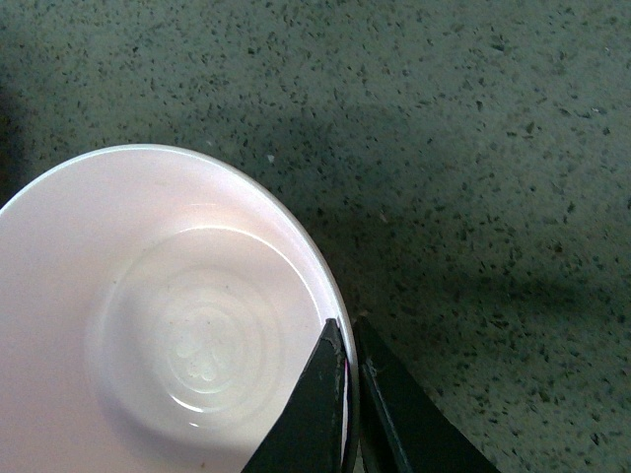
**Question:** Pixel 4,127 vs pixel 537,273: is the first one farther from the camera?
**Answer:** Yep

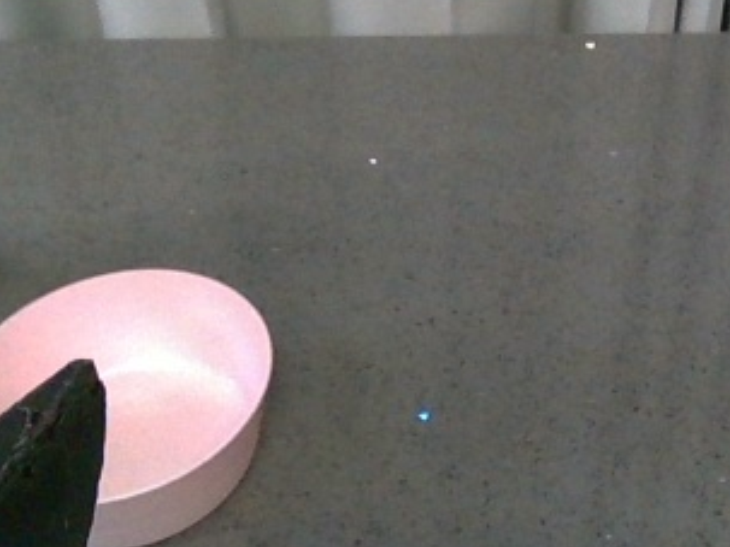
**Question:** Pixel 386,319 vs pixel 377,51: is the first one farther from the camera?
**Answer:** Nope

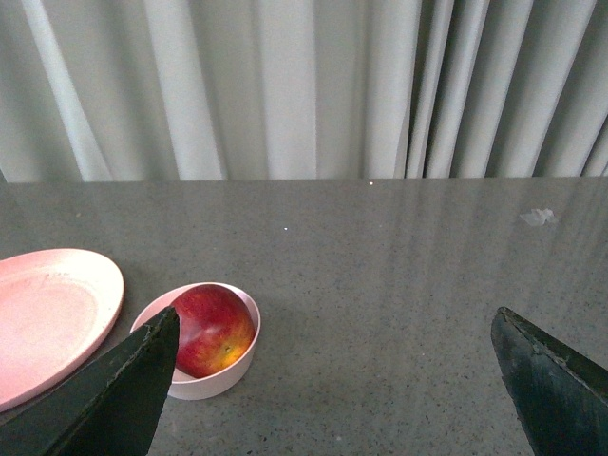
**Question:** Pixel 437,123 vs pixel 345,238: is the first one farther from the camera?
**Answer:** Yep

